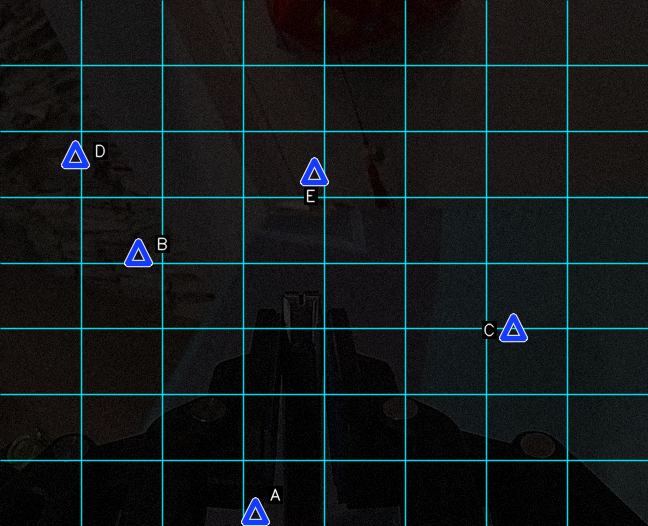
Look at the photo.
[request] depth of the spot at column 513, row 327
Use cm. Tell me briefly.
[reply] The depth is 25.8 cm.
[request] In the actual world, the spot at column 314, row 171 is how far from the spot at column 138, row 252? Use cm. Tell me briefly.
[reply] Roughly 62.2 cm.
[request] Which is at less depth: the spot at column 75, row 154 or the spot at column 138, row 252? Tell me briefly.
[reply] The spot at column 75, row 154, by the look of it.
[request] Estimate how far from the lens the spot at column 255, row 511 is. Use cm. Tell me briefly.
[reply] Looks like 22.5 cm.
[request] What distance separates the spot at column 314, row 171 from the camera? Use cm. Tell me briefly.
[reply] I'd say 64.5 cm.
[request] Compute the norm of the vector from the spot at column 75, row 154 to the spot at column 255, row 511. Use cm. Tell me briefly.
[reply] Roughly 91.3 cm.
